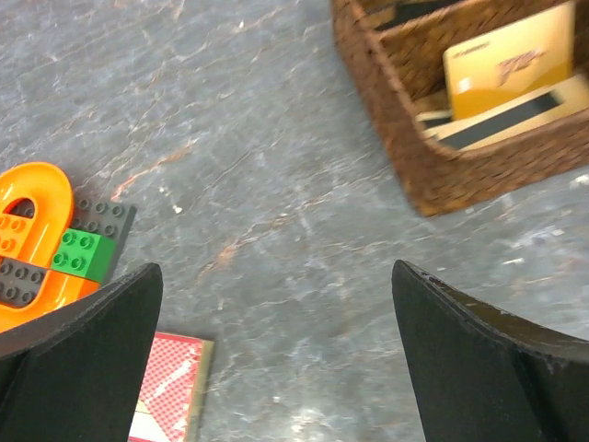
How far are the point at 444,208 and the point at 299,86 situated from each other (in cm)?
15.5

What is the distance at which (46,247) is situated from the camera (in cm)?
28.7

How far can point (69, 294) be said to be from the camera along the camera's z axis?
27.1 cm

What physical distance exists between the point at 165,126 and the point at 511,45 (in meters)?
0.267

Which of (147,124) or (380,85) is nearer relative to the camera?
(380,85)

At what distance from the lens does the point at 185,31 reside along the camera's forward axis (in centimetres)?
37.5

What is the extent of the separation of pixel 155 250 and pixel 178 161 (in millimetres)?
76

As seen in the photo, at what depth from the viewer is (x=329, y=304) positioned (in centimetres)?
26.3

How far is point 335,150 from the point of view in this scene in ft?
0.992

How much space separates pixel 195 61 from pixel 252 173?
0.440ft

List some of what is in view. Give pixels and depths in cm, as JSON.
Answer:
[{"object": "small red-checked card", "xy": [172, 382], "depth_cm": 24.4}]

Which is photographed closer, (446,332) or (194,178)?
(446,332)

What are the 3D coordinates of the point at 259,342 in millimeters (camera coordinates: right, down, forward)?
(-23, 80, 262)

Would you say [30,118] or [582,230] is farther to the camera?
[30,118]

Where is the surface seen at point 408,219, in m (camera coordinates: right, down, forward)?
(0.077, -0.001, 0.274)

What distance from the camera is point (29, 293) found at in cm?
28.9

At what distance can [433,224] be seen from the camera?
0.885 ft

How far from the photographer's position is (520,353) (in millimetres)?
71
